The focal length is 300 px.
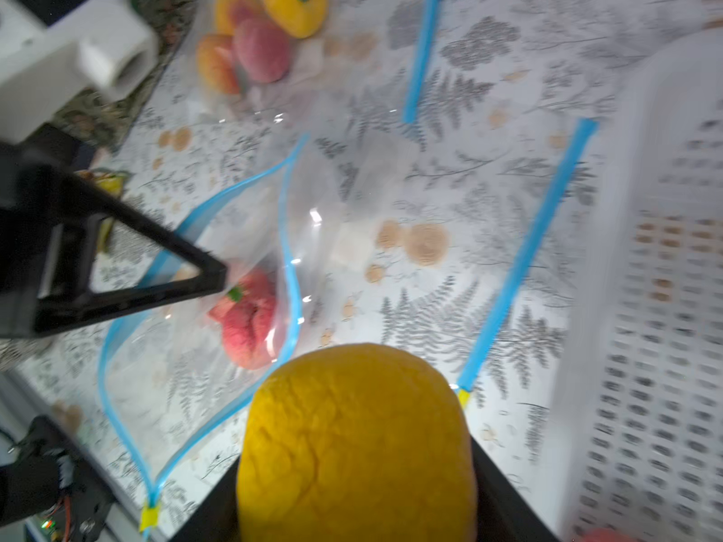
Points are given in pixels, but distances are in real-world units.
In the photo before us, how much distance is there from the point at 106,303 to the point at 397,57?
1.188ft

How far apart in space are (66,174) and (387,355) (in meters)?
0.141

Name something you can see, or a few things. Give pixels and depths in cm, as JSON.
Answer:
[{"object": "zip-top bag", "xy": [184, 376], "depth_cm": 36.5}]

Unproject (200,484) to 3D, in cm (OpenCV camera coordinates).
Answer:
(-17.5, 21.6, 32.6)

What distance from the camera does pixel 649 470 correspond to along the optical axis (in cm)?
20.5

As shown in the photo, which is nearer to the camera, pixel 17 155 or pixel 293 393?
pixel 293 393

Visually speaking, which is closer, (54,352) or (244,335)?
(244,335)

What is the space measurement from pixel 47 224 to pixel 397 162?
277mm

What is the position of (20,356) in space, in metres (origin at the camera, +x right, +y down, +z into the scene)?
(-0.525, 0.123, 0.460)

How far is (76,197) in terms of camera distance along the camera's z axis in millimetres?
122

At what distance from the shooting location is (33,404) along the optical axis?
1.499 ft

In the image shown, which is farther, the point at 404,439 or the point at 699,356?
the point at 699,356

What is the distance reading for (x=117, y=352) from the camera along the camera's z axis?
415 millimetres

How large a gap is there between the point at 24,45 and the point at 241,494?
0.172m

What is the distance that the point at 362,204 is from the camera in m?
0.327

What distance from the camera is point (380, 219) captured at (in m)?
0.316

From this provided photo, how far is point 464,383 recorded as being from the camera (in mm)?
254

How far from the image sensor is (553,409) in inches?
9.08
